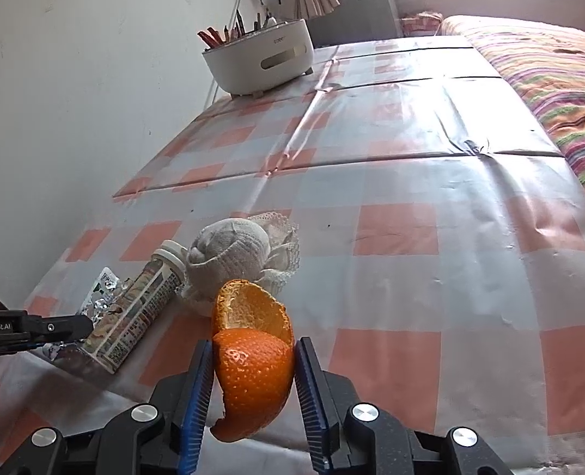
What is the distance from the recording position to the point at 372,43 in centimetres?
75.4

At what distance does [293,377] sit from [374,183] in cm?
19.7

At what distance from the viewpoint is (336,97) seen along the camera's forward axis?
0.461 meters

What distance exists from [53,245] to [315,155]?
0.523 metres

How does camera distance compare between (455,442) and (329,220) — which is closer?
(455,442)

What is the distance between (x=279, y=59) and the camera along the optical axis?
560mm

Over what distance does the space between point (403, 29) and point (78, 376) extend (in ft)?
7.597

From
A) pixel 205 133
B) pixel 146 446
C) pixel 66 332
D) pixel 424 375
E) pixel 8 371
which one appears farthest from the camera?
pixel 205 133

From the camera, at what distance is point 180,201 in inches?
13.67

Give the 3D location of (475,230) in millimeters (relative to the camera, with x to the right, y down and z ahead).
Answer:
(121, -7, 197)

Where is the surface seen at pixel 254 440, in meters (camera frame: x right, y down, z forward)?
(-0.016, 0.094, 0.135)

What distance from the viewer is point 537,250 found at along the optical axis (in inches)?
6.62

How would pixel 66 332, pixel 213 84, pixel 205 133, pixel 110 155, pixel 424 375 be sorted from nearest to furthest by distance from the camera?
pixel 424 375 → pixel 66 332 → pixel 205 133 → pixel 110 155 → pixel 213 84

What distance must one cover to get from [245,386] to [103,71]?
79.1 centimetres

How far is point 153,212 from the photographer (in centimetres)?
34.9

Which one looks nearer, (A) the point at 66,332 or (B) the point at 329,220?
(A) the point at 66,332

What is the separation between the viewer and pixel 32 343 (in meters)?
0.152

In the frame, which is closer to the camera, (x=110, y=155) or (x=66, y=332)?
(x=66, y=332)

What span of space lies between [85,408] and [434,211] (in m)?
0.275

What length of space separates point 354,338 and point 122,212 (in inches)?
13.17

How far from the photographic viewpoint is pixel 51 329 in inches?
6.52

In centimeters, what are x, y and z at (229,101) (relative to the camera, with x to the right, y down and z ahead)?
(-11.9, -27.5, 62.4)

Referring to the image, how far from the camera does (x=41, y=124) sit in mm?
487
